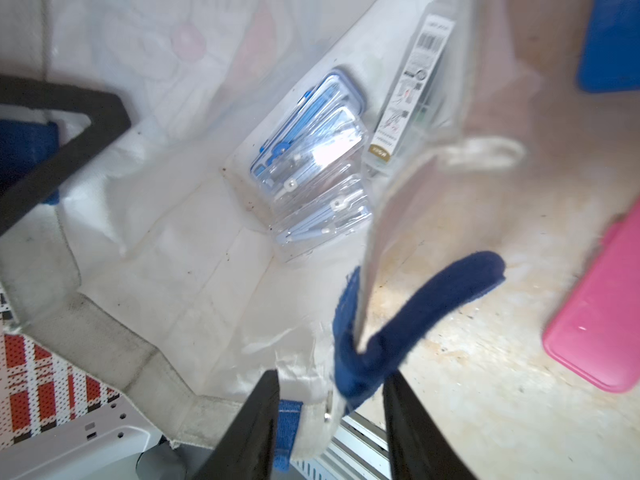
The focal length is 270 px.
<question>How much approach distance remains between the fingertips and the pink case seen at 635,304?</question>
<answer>7.7 centimeters.</answer>
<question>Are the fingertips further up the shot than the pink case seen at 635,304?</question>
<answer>No.</answer>
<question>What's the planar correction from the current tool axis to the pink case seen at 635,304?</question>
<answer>Right 20.3 centimeters / down 2.6 centimeters.</answer>
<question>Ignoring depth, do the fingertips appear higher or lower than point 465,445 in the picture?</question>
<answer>Higher.</answer>
